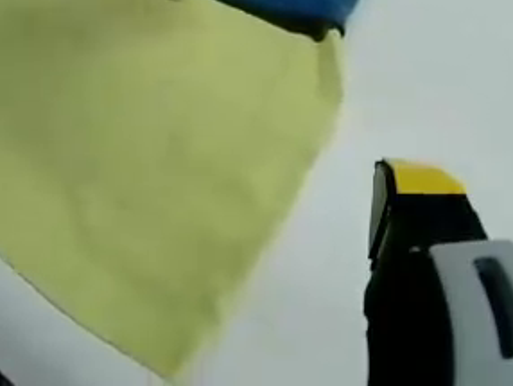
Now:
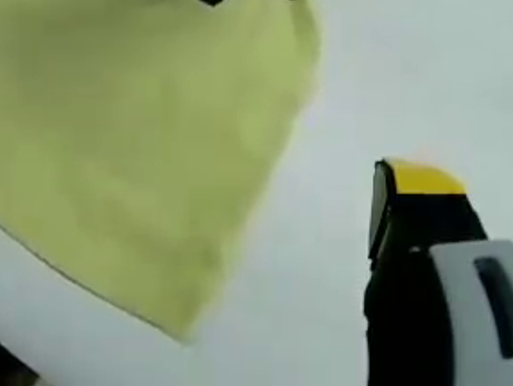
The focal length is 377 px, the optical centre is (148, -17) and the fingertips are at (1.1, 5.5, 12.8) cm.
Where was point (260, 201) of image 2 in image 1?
[264, 253]
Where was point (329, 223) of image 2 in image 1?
[334, 272]
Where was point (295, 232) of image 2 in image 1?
[295, 285]
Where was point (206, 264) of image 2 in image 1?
[203, 312]
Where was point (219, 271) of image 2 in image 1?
[216, 323]
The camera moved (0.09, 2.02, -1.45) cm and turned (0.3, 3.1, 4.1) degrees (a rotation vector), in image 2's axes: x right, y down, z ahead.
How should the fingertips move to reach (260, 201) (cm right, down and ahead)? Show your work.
In image 1: (264, 253)
Lens distortion: too large to triangulate
Estimated depth ~ 16.6 cm
Right of the camera ~ 5.8 cm
Down from the camera ~ 11.3 cm
Offset = (right, down, depth) - fingertips = (5.8, 11.3, 16.6) - (1.1, 5.5, 12.8) = (4.7, 5.8, 3.8) cm
Between the fingers? no
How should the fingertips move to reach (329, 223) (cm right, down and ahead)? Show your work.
In image 1: (334, 272)
Lens distortion: too large to triangulate
Estimated depth ~ 14.9 cm
Right of the camera ~ 9.3 cm
Down from the camera ~ 12.4 cm
Offset = (right, down, depth) - fingertips = (9.3, 12.4, 14.9) - (1.1, 5.5, 12.8) = (8.2, 6.9, 2.1) cm
Between the fingers? no
